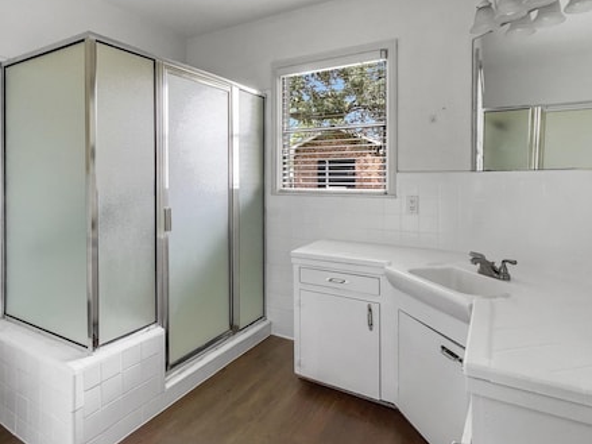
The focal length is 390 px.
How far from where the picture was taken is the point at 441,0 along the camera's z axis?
263 centimetres

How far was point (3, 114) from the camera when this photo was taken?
210 centimetres

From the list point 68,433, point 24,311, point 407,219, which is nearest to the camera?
point 68,433

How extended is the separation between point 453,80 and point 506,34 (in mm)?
382

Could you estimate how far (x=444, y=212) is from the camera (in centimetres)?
261

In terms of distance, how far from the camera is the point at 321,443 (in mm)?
1892

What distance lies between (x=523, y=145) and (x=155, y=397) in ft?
7.65

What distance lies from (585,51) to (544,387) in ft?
5.46

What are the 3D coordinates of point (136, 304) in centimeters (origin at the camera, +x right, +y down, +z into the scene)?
(-85, 44, 201)

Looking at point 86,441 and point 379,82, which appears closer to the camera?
point 86,441

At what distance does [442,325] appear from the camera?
1.74 m

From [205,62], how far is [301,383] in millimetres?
2745

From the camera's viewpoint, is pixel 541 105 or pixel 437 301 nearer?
pixel 437 301

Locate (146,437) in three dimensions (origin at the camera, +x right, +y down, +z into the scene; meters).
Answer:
(-0.75, 1.07, 1.85)

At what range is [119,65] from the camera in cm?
187

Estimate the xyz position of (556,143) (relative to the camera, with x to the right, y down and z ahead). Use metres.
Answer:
(1.20, -0.36, 1.99)

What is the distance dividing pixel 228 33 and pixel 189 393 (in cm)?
282

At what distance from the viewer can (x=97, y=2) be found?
8.75 feet

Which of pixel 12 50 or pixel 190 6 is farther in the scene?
pixel 190 6

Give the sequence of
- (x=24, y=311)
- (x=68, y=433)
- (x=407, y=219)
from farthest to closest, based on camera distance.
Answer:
(x=407, y=219)
(x=24, y=311)
(x=68, y=433)

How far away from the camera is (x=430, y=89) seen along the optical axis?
8.77ft

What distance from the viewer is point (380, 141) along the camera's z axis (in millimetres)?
2876

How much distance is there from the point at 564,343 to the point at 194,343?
1.98 m
